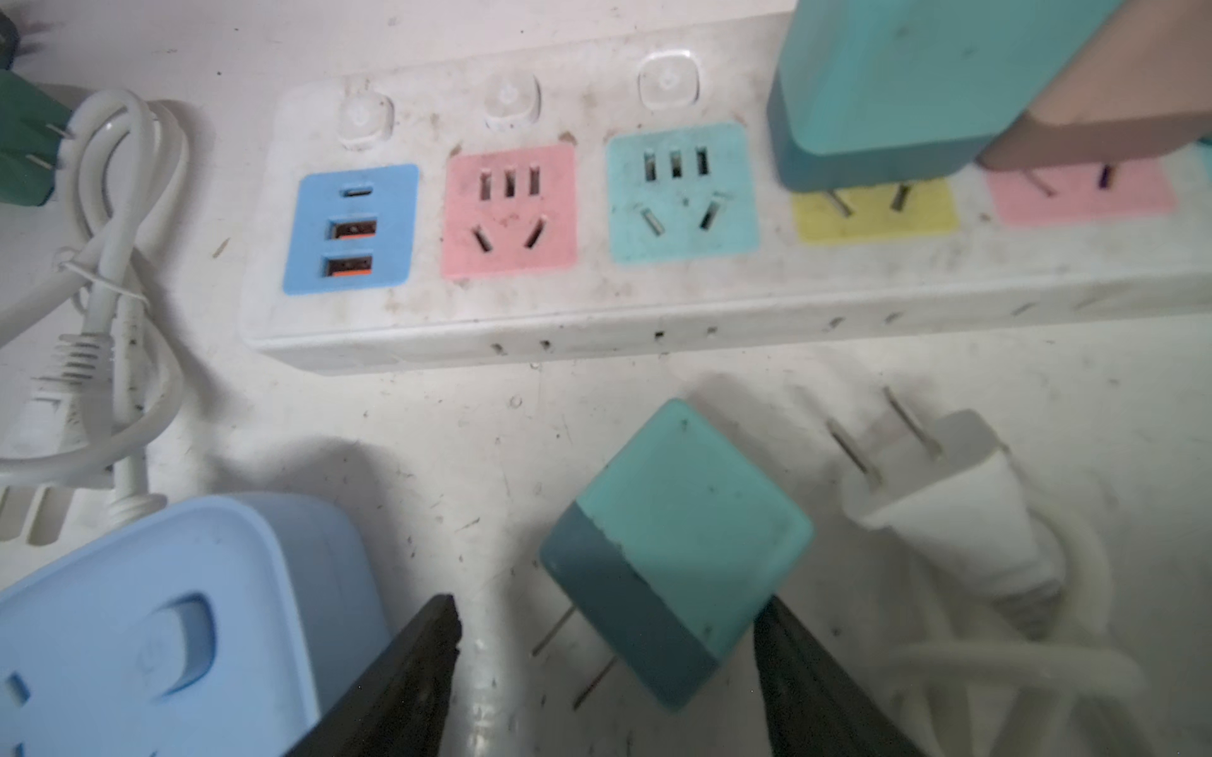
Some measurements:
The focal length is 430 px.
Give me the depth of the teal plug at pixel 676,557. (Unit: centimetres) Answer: around 7.7 cm
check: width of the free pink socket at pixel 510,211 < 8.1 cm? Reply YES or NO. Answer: YES
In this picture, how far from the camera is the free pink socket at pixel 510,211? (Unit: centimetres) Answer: around 10.6 cm
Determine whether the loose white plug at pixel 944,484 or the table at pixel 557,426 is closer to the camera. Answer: the loose white plug
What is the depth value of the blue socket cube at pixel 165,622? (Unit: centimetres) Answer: around 8.6 cm
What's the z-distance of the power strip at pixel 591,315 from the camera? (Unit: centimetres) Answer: around 9.8 cm
